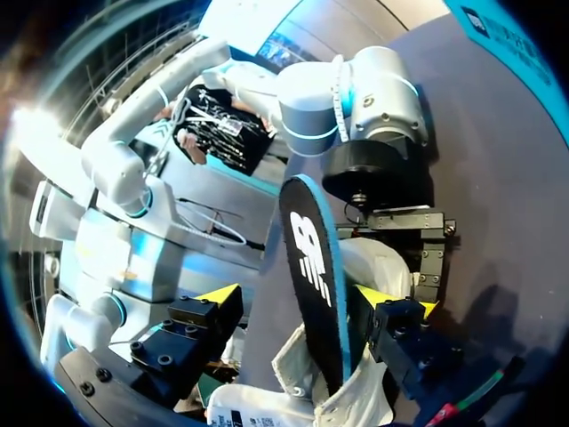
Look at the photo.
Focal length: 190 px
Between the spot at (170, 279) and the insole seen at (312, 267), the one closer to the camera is the insole seen at (312, 267).
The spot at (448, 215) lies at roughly 15.1 cm from the camera.
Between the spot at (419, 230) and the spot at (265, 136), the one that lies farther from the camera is the spot at (265, 136).
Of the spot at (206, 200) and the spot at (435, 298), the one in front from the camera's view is the spot at (435, 298).
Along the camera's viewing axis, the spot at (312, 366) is 14.2 cm out.
